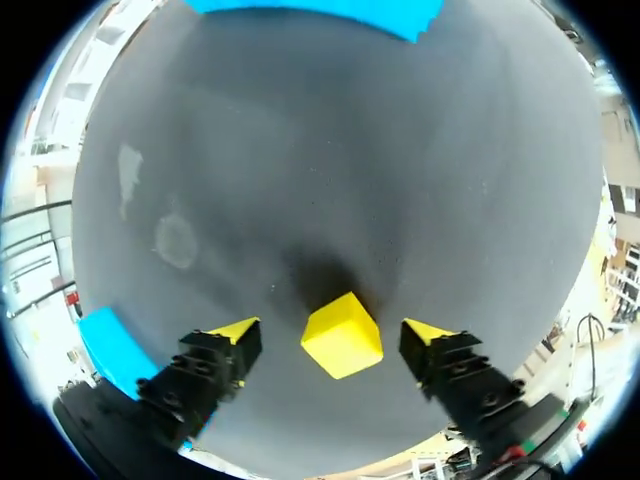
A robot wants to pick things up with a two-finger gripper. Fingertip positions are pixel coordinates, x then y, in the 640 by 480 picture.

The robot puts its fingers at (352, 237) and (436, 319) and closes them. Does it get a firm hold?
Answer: No

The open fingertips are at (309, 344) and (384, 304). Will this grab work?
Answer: Yes

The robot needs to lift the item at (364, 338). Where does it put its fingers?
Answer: [[292, 299], [390, 348]]

